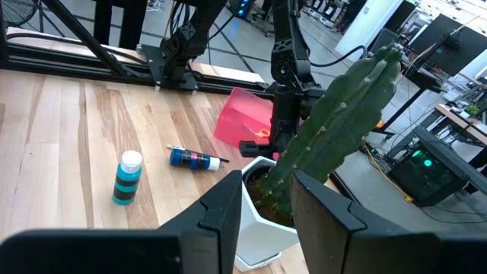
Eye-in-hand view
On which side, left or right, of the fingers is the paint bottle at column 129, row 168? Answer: left
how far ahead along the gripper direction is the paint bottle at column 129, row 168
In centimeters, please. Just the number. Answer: 22.0
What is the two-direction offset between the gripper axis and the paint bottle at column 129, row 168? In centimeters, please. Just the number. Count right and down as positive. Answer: (-17.4, 11.0)
